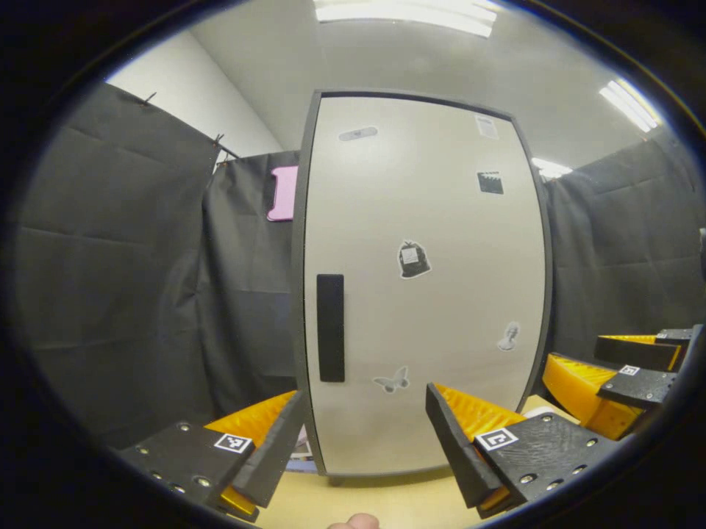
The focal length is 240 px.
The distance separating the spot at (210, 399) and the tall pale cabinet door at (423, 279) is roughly 97.2 cm.
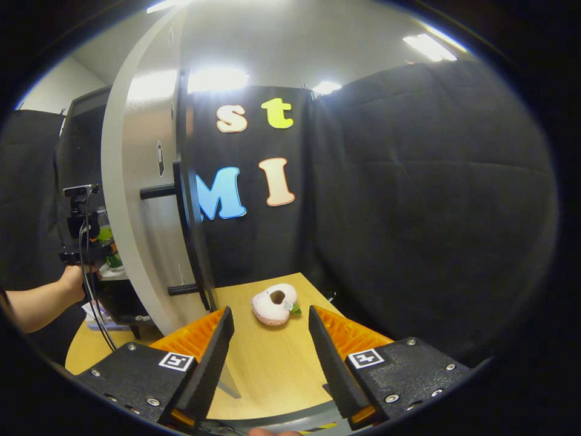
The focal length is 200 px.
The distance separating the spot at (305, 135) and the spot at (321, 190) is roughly 44.4 cm.
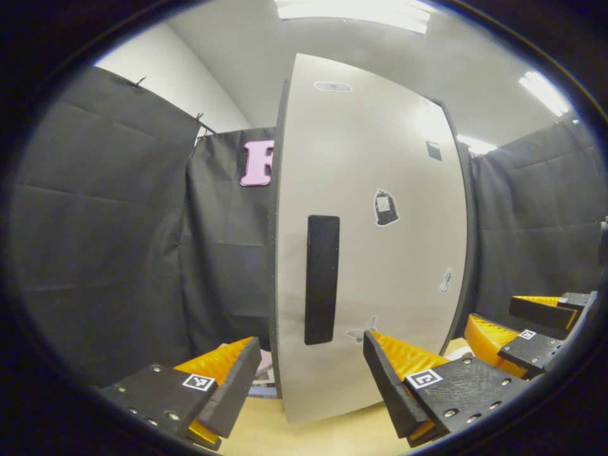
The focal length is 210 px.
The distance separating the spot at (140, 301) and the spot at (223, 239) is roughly 54.8 cm.
